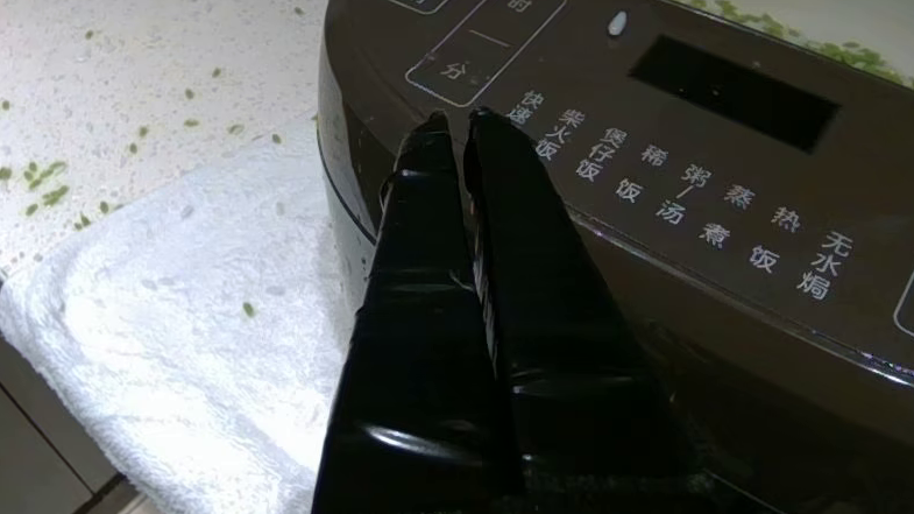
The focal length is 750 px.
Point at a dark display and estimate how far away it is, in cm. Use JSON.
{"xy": [679, 69], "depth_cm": 17.4}
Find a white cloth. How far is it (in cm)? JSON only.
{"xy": [192, 380], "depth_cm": 33.3}
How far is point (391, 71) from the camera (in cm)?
18.3
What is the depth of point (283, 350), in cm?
34.3
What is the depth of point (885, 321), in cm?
13.3
